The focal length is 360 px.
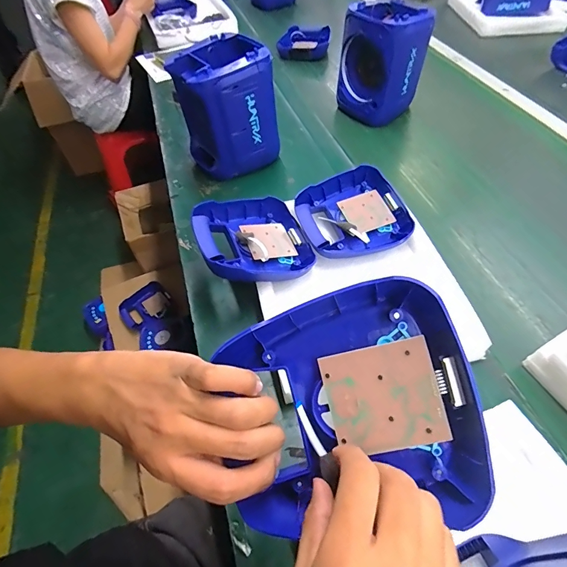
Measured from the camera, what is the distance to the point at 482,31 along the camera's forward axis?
133.6cm

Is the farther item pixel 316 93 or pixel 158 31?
pixel 158 31

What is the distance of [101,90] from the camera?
1323 millimetres

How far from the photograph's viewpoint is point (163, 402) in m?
0.255

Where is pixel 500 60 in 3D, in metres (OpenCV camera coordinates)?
(0.838, -0.861, 1.401)

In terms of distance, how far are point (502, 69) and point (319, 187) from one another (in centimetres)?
127.8

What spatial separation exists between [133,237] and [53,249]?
64.3cm

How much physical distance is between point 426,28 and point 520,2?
839 millimetres

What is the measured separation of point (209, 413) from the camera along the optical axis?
24.4 centimetres

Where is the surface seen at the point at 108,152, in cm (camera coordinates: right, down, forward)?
(-73.3, -54.8, 152.2)

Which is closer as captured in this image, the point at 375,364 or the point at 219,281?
the point at 375,364

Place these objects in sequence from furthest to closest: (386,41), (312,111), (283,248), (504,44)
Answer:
(504,44), (312,111), (386,41), (283,248)

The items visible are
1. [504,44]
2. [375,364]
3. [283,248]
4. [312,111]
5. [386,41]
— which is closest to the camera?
[375,364]

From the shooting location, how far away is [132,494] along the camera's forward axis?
3.436 feet

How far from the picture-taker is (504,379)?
19.63 inches

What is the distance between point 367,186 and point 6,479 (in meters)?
1.323

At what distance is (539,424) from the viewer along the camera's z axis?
46.5cm

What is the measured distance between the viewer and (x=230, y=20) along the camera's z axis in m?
1.335

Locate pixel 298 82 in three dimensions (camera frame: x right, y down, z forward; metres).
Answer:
(0.045, -0.611, 1.105)

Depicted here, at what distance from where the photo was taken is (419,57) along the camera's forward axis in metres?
0.848

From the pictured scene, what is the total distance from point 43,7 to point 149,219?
0.767m

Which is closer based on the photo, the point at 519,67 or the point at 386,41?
the point at 386,41

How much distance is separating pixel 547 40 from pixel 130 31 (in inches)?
58.85
